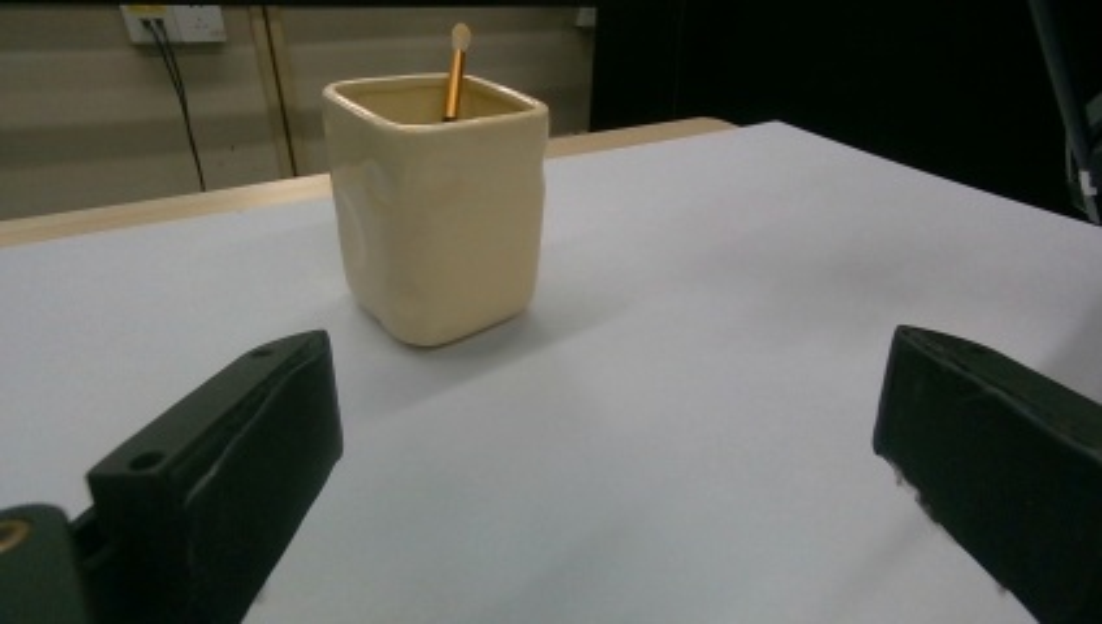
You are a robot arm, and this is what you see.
A gripper closing on the cup needs an opening of about 10 cm.
In the real world, the longest dimension of the cup is about 14 cm.
Between the gold-handled brush and the cup, the greater distance from the camera belongs to the gold-handled brush.
